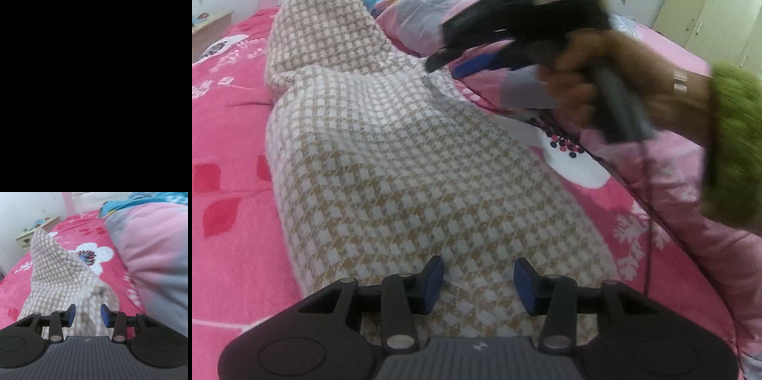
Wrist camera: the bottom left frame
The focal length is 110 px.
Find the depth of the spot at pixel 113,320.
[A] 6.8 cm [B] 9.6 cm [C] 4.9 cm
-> [B]
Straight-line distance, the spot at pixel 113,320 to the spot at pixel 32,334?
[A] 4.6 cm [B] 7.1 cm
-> [B]
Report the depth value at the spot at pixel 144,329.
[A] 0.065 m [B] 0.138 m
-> [A]
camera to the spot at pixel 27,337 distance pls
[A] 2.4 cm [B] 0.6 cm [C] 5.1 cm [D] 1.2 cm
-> [C]
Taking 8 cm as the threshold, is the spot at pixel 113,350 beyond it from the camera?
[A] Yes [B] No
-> [B]
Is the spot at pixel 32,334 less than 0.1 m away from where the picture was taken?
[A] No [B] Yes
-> [B]
